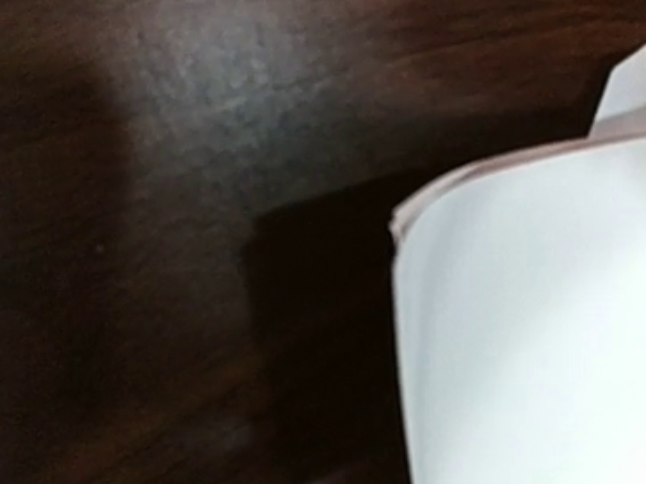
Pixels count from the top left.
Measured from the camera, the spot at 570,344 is 0.119 m away.
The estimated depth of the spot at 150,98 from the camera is 0.088 m.
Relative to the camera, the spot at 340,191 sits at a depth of 0.101 m.
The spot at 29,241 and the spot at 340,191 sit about 0.052 m from each other.
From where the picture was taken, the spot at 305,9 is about 0.093 m away.
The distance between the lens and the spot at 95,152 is 0.087 m.
